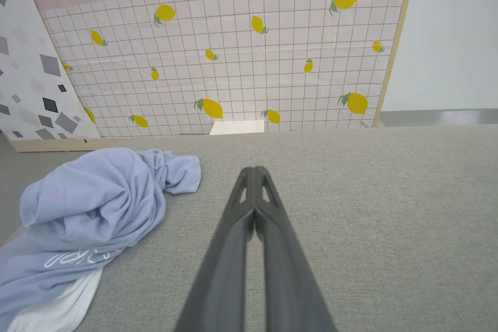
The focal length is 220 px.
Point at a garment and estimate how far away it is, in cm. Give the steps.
Pixel: (91, 208)
Opposite edges: (34, 183), (93, 269)
Apparent size = sqrt((93 - 34)**2 + (269 - 183)**2) = 104 px
Real size ~ 10.5 cm
Depth = focal length * real size / apparent size = 220 * 10.5 / 104 = 22.2 cm
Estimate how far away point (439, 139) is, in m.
0.382
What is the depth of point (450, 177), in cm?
29.6
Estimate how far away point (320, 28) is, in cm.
74.9
